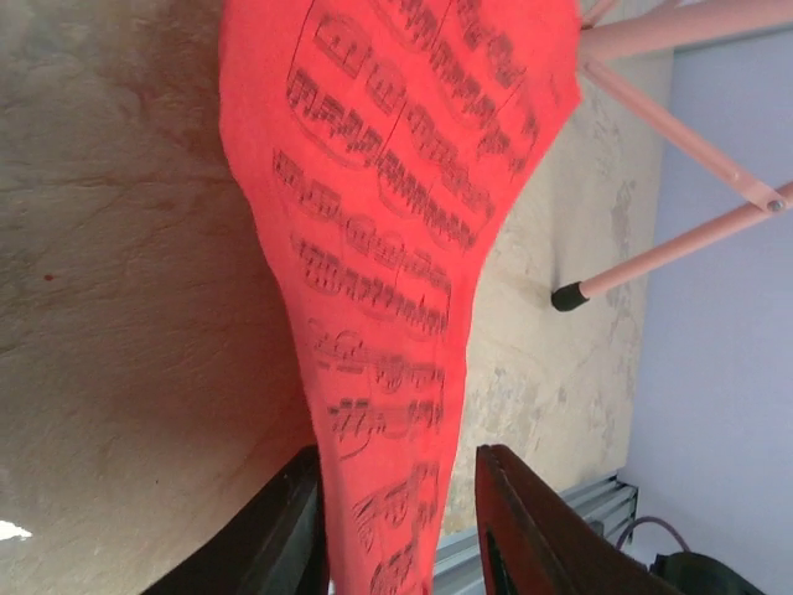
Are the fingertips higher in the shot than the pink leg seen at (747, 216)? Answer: no
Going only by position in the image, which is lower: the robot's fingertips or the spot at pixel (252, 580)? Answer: the spot at pixel (252, 580)
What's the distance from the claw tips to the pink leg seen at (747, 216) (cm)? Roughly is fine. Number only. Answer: 29
